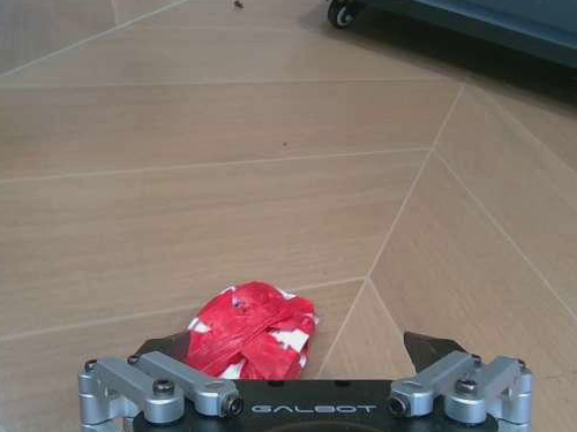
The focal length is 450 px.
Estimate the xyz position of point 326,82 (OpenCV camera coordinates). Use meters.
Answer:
(0.043, -0.156, 0.534)

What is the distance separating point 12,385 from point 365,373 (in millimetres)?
200

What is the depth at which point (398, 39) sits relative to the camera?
65.9 centimetres

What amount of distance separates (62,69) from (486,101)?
48.6cm

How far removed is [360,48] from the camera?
24.28 inches

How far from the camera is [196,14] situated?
0.615 m

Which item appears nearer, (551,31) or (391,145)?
(391,145)

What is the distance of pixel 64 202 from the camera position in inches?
13.10

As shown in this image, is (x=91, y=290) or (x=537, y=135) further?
(x=537, y=135)

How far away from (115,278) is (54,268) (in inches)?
1.59

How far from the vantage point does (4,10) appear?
537 mm

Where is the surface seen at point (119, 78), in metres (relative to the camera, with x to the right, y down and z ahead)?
(-0.176, -0.143, 0.469)

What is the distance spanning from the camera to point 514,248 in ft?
1.240

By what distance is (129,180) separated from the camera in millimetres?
361

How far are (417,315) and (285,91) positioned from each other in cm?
29.7

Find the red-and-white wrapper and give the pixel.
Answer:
(250, 330)

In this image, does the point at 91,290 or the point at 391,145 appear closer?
the point at 91,290

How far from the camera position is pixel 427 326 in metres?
0.306
